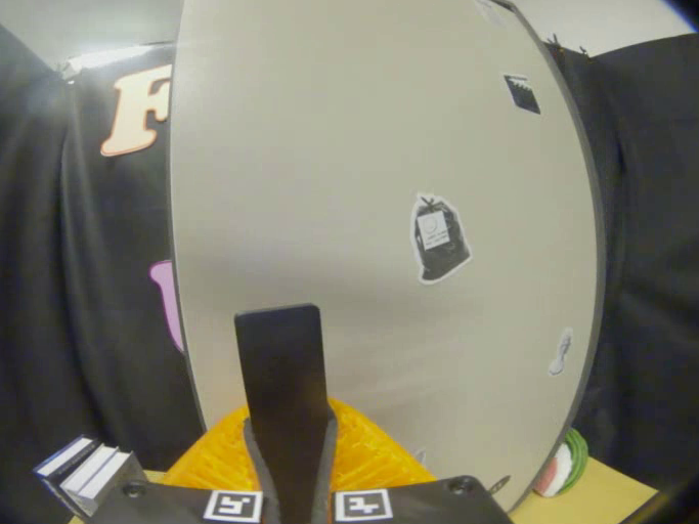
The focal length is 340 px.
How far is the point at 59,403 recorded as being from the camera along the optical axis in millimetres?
469

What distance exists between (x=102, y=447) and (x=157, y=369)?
0.944 ft

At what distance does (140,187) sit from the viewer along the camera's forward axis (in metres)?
0.67

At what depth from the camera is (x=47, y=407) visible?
43.2 centimetres

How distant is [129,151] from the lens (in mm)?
666

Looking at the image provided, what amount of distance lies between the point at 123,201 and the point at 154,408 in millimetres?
573

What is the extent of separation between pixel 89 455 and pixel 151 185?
2.212 ft

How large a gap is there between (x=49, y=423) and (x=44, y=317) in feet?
0.93

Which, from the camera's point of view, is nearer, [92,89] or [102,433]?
[102,433]

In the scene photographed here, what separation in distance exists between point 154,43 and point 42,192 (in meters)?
0.67

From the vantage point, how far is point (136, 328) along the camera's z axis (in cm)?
62.5

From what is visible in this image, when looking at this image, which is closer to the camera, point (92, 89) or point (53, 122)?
point (53, 122)

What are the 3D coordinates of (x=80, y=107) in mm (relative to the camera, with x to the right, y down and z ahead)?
(-750, -525, 629)

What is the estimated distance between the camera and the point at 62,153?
598 mm

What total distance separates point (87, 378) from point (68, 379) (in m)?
0.06

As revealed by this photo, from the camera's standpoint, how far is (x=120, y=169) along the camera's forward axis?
0.66m

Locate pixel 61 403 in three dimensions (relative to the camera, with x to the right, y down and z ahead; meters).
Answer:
(-0.630, 0.372, 0.475)

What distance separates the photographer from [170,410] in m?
0.62

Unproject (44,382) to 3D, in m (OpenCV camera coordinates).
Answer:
(-0.645, 0.304, 0.449)

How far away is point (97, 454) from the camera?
0.32m
